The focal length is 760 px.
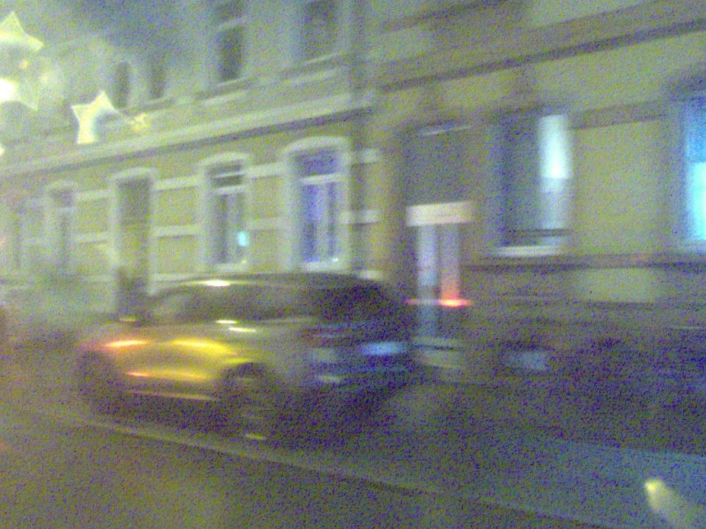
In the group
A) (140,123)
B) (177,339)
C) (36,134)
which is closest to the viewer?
(177,339)

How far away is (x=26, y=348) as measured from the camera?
60.4 ft

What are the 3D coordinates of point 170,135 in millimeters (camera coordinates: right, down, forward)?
(-3806, -2613, 15732)

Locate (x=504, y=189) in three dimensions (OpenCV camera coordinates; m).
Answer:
(2.22, -1.08, 11.27)

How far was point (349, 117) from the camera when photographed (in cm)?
1277

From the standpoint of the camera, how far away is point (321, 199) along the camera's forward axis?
13450 mm

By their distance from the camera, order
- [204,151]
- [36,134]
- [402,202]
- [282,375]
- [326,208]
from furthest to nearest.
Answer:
[36,134] → [204,151] → [326,208] → [402,202] → [282,375]

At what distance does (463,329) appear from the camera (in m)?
11.5

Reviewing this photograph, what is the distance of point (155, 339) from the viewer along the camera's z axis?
8.42 m

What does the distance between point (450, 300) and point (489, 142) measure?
2392 millimetres

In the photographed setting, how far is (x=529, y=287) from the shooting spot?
420 inches

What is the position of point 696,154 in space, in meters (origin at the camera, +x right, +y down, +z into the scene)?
(4.26, -1.33, 9.64)

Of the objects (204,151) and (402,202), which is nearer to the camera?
(402,202)

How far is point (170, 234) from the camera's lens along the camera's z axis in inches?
618

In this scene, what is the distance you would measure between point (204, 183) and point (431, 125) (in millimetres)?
5358

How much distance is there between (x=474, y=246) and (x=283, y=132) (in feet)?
14.6

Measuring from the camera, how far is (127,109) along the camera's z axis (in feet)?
56.2

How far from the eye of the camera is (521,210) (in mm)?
11481

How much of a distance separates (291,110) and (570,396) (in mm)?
6913

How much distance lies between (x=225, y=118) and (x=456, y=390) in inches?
283

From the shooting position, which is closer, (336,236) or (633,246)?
(633,246)

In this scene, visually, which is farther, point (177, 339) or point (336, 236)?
point (336, 236)

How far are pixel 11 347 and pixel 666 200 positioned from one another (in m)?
15.7
